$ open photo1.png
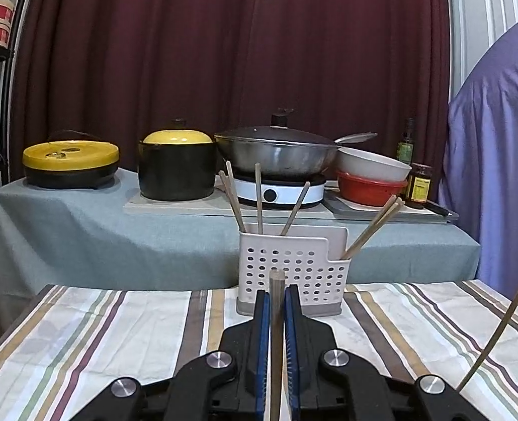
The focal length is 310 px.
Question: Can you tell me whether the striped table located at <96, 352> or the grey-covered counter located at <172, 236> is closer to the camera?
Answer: striped table

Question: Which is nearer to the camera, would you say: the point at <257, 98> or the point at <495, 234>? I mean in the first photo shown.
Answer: point at <495, 234>

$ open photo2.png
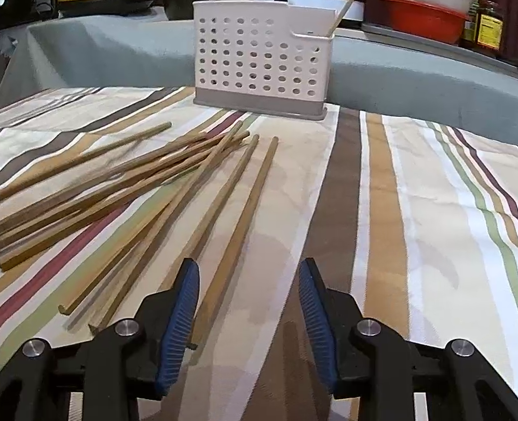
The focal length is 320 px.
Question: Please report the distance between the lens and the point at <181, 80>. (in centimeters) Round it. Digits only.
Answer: 57

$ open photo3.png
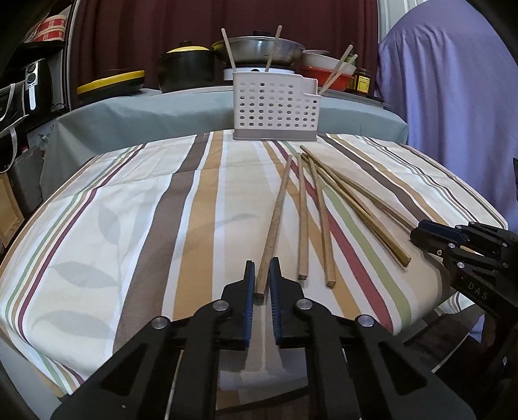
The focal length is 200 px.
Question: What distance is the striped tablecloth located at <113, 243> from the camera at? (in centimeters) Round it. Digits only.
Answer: 15

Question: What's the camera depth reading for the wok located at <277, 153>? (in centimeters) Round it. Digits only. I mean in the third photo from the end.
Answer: 67

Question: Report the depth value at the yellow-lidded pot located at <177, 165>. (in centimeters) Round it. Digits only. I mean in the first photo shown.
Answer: 73

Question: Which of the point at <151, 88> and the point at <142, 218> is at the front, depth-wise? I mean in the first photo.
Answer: point at <142, 218>

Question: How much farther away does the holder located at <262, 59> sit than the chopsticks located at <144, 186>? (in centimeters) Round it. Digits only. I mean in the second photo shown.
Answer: 14

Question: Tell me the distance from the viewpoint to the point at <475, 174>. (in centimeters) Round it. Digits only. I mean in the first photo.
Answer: 84

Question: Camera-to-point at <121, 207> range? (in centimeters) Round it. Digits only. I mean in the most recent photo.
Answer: 19

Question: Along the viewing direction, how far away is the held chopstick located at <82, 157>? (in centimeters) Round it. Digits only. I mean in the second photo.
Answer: 26

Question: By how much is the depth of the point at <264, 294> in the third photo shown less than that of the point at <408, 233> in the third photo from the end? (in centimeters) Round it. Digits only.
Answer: 60

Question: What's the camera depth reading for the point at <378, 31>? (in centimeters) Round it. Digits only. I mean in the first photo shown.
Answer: 103

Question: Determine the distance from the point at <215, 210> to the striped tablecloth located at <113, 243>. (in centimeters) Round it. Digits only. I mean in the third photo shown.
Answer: 11

